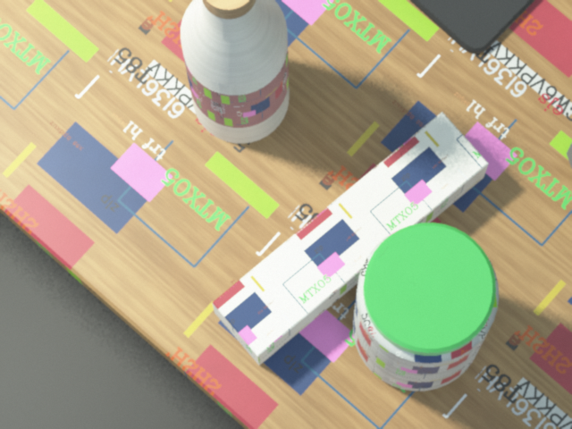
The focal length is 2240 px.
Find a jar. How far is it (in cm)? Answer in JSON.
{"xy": [424, 306], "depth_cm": 121.7}
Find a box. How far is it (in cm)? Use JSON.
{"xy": [348, 238], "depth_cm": 133.1}
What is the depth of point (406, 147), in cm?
134.2
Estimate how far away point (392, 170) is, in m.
1.340
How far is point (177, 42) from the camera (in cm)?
139.8
